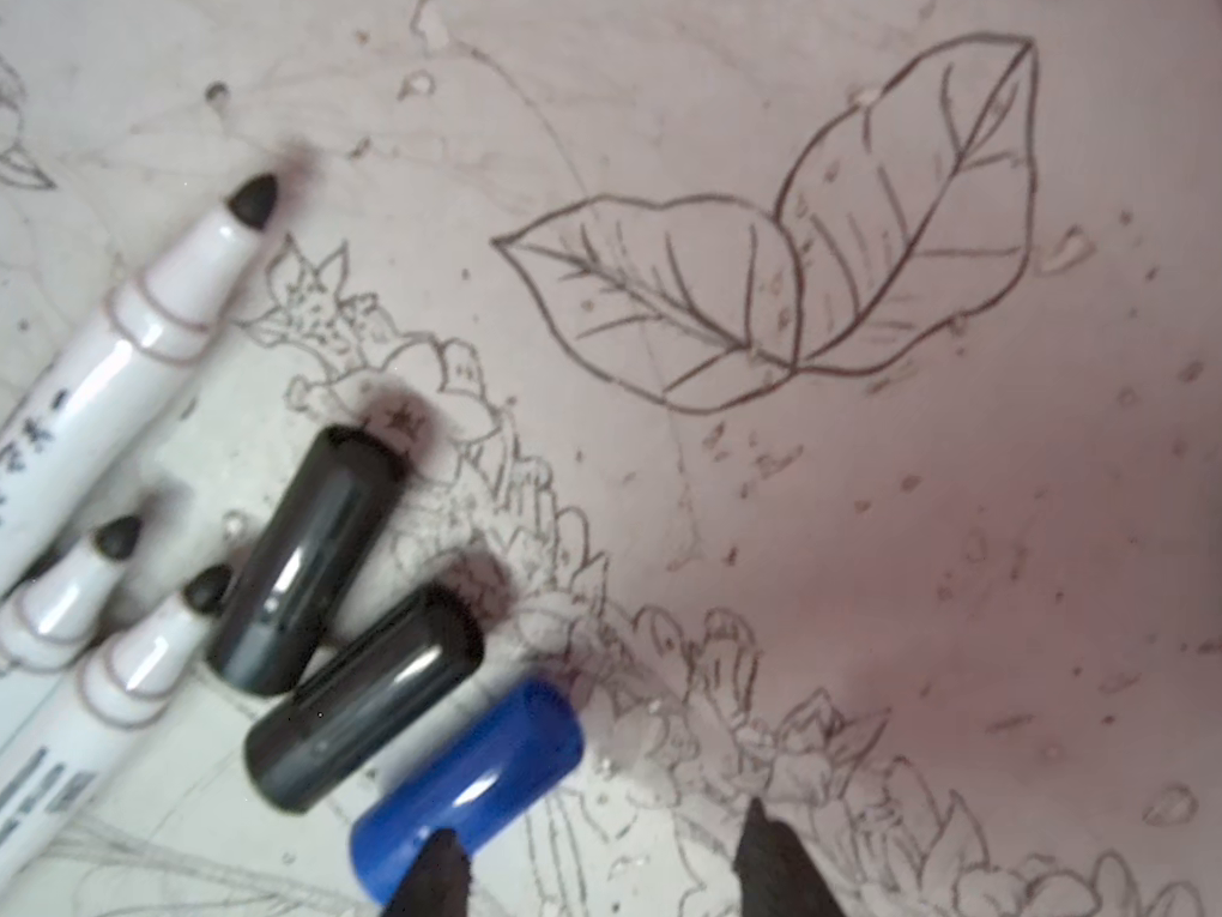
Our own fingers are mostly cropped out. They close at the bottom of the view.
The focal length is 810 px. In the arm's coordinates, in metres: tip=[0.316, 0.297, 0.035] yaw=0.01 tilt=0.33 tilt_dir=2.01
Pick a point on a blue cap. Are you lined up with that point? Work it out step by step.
Blue cap: pixel (470, 784)
Going straight down, the gripper lands at: (615, 760)
Gap right in the image ~ -0.018 m
Gap up in the image ~ 0.001 m
Image right, in the arm's axes = (cos(yaw), sin(yaw)) = (cos(0.01), sin(0.01)) = (1.000, 0.010)
Image up, in the arm's axes = (-sin(yaw), cos(yaw)) = (-0.010, 1.000)
Move = gap right * image right + gap up * image up = -0.018 * (1.000, 0.010) + 0.001 * (-0.010, 1.000) = (-0.018, 0.001) m
Target = tip + move = (0.316, 0.297) + (-0.018, 0.001) = (0.298, 0.298) m
Distance to move = sqrt((-0.018)**2 + 0.001**2) = 0.018 m
Lined up (within 0.02 m)? 0.018 < 0.02, so yes
